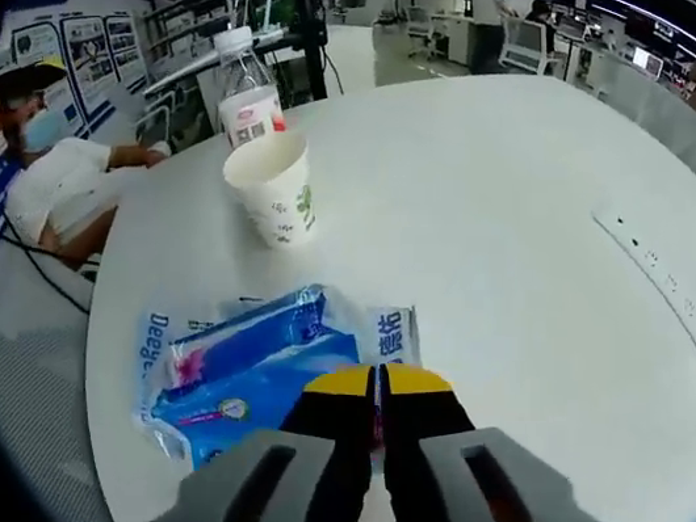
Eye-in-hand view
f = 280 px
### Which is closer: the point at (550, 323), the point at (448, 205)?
point at (550, 323)

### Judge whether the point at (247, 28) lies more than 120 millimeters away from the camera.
yes

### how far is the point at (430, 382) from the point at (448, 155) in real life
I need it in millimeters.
291

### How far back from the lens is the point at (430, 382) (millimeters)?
88

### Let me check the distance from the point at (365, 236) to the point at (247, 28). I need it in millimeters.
214

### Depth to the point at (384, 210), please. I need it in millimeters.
257

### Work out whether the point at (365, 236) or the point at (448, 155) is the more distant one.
point at (448, 155)

